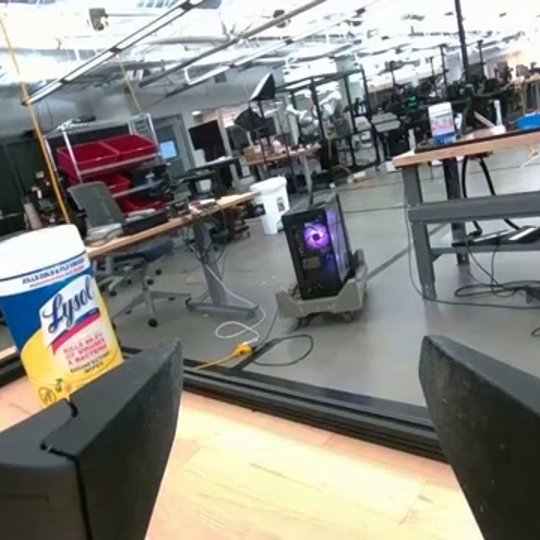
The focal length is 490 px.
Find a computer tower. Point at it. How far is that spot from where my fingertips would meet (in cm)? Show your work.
Where the fingertips would meet: pixel (301, 356), depth ≈ 10.9 cm
Computer tower: pixel (315, 227), depth ≈ 250.4 cm
Forward = object depth - fingertip depth = 250.4 - 10.9 = 239.5 cm
Right of the fingertips ≈ 30.7 cm
Down from the fingertips ≈ -25.4 cm
Total distance = √(forward² + right² + down²) = √(239.5² + 30.7² + (-25.4)²) = 242.8 cm
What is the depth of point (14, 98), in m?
4.609
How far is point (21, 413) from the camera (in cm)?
60.6
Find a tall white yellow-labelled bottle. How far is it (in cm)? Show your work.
Pixel: (38, 267)
Opposite edges: (10, 328), (98, 294)
Size in the image = √((98 - 10)² + (328 - 294)²) = 94 px
Physical size ≈ 9.7 cm
Distance = focal length · physical size / size in the image = 490 · 9.7 / 94 = 50.6 cm
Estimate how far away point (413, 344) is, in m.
2.200
